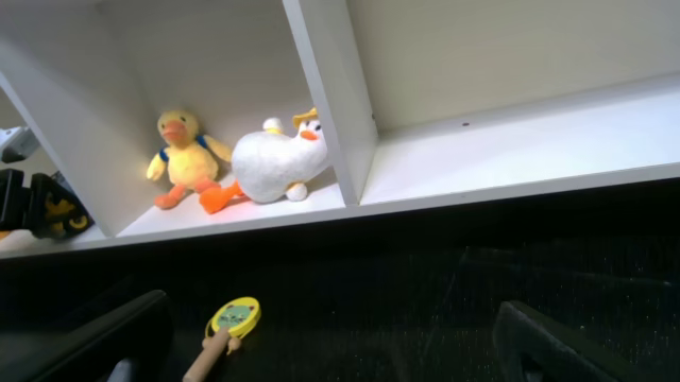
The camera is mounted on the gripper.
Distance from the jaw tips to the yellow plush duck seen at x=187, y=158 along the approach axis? 13.8 in.
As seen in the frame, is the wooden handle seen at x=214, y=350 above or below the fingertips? Below.
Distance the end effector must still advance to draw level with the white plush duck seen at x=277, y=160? 9.9 in.
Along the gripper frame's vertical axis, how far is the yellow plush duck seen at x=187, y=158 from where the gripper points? Down: 4.0 in.
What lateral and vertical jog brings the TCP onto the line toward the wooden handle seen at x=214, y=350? Left: 4.5 in / down: 7.8 in.
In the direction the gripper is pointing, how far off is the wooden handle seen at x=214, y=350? 5.2 in.
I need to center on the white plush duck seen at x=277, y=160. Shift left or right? Left.
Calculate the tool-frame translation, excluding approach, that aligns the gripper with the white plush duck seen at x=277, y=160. Left: 2.6 in / down: 2.5 in.
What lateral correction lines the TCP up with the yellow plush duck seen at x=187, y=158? Left: 8.1 in.
